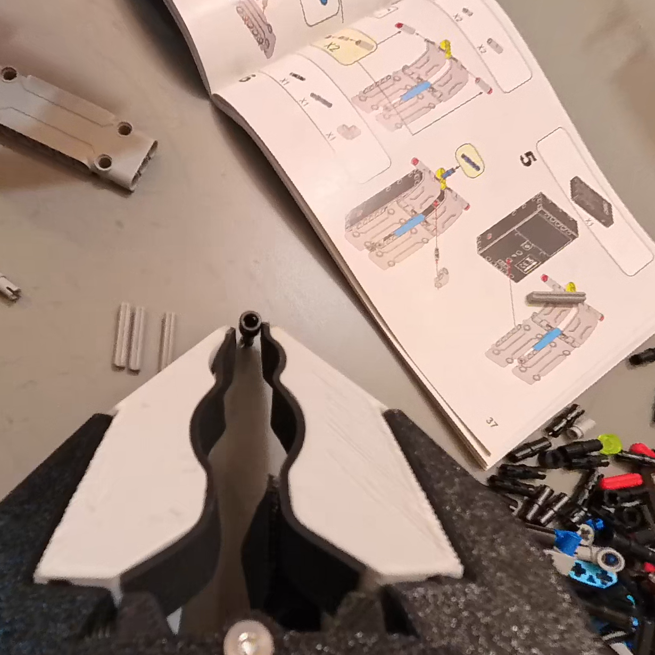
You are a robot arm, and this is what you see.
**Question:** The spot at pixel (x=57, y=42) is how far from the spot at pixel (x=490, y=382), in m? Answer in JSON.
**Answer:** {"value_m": 0.223}

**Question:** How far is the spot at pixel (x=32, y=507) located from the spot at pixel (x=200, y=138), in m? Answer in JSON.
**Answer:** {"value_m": 0.159}

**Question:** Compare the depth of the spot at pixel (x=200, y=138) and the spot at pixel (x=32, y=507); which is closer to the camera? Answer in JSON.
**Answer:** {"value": "spot at pixel (x=32, y=507)"}

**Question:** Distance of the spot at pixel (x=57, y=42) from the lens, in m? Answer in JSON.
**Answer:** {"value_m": 0.174}

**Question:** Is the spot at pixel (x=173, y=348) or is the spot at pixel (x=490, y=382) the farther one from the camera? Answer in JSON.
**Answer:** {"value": "spot at pixel (x=490, y=382)"}

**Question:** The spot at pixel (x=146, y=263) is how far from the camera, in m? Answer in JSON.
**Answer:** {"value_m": 0.158}

